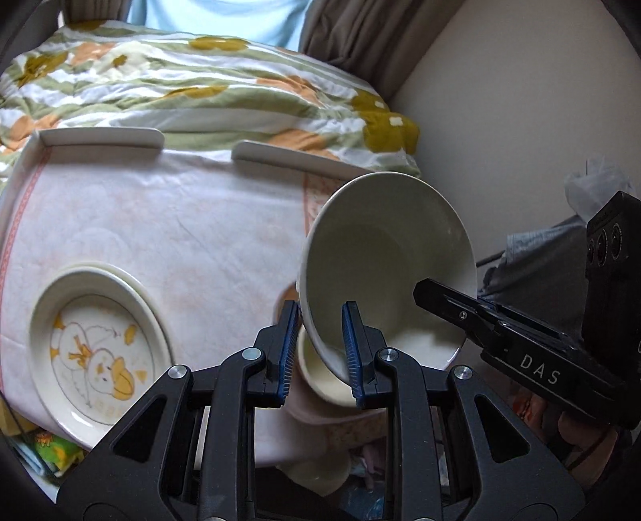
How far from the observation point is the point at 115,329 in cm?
16.4

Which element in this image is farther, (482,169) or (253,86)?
(482,169)

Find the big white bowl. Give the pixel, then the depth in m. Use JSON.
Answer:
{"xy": [385, 265], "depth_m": 0.166}

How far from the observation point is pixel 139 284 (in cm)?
18.3

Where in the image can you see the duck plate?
(100, 353)

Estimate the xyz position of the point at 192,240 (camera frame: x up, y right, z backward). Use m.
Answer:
(0.006, -0.149, -0.260)

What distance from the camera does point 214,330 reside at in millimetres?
231

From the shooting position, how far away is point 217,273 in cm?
25.9

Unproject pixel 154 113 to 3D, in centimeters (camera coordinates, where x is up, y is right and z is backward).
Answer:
(32.8, -41.5, -44.7)

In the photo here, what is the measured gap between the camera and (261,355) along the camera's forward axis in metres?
0.076

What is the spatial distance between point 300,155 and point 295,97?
43.2 centimetres

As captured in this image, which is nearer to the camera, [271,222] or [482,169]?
[271,222]

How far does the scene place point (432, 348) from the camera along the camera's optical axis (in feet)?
0.421

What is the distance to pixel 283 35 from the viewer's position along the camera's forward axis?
3.362ft

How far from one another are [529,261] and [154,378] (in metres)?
0.534

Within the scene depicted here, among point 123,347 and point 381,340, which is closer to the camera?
point 381,340

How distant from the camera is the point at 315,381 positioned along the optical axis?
0.192 metres

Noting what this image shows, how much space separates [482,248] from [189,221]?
2.817 ft

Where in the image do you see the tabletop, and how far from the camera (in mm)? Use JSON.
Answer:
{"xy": [168, 225], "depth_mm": 254}

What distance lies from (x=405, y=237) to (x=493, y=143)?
2.782 ft
